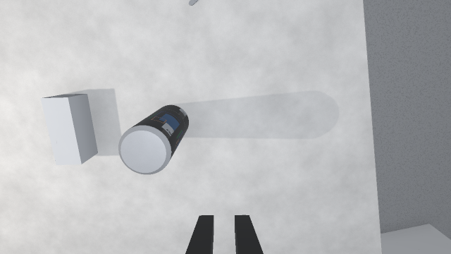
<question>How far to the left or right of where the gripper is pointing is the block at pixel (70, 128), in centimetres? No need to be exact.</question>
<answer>left: 21</answer>
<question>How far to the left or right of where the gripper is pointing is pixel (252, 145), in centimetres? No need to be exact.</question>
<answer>right: 5</answer>
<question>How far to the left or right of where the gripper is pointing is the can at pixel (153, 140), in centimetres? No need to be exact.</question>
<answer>left: 7</answer>
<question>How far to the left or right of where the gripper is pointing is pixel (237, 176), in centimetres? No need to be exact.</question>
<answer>right: 2</answer>
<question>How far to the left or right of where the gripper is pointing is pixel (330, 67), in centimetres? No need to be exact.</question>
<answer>right: 16</answer>
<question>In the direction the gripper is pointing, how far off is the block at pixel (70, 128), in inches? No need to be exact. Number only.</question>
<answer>8</answer>
